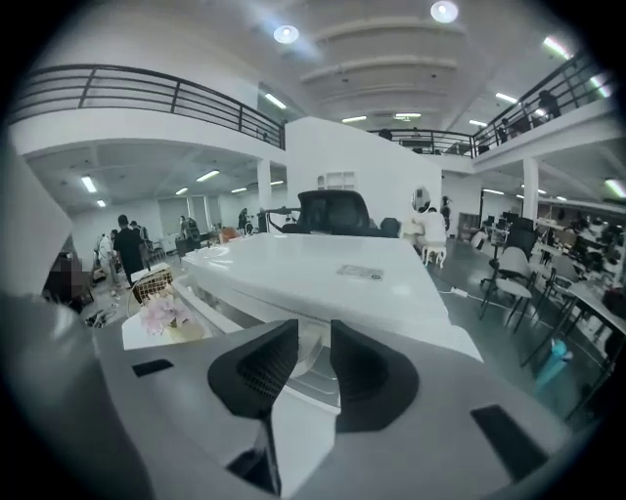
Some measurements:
Is the separation between the point at <379, 127> and the camera under 3 m?
A. No B. Yes
Answer: A
The point at <300, 182> — depth?
A. 3.58 m B. 7.70 m
Answer: A
Say the depth of the point at <389, 157>.
A. 8.49 m B. 2.69 m C. 4.78 m
Answer: B
What distance is the point at <427, 241> from the camera at?
A. 2.24 m B. 4.80 m C. 10.32 m
Answer: A
